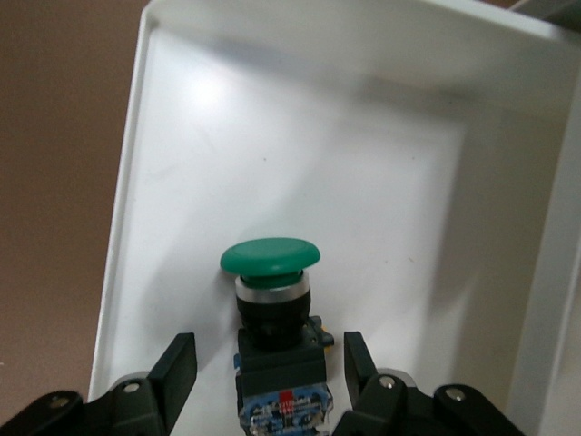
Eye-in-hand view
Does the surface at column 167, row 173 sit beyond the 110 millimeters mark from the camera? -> Yes
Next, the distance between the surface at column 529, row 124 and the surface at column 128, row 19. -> 232 millimeters
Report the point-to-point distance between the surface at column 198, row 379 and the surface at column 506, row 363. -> 154 millimeters
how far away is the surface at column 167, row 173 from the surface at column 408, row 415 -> 122 millimeters
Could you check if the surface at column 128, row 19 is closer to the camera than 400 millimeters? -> Yes
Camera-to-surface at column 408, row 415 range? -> 102 millimeters
